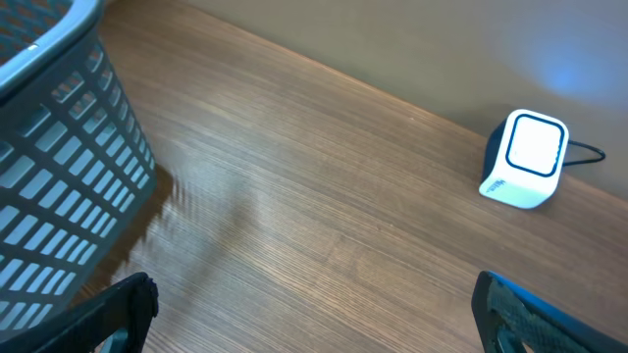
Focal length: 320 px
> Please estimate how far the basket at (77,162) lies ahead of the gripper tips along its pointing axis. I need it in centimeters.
19.7
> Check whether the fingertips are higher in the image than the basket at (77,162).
no
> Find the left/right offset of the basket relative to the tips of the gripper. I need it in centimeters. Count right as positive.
-22.0
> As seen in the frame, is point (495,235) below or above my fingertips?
above
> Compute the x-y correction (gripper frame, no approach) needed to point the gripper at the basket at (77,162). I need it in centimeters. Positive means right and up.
[-22.0, -4.4]
